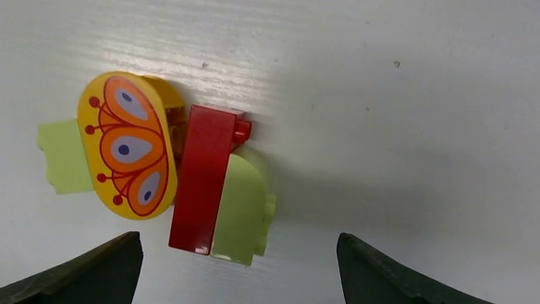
Looking from the camera, should the label 'the pale yellow-green lego at (x=247, y=205) is on the right of the pale green block at (x=57, y=139)' be rejected?
[A] yes
[B] no
Answer:
B
Which side edge of the image is the pale green block at (x=57, y=139) not nearer to than the pale yellow-green lego at (x=247, y=205), left or right?
[A] left
[B] right
Answer:
B
Starting a slow downward pan at the top of the picture, which would a viewer see before the other: the pale yellow-green lego at (x=247, y=205) or the pale green block at (x=57, y=139)?
[A] the pale yellow-green lego
[B] the pale green block
Answer:
B
With y measured downward from the top of the image, whose center has the higher y number, the pale green block at (x=57, y=139) or the pale yellow-green lego at (x=247, y=205)?
[A] the pale yellow-green lego
[B] the pale green block
Answer:
A
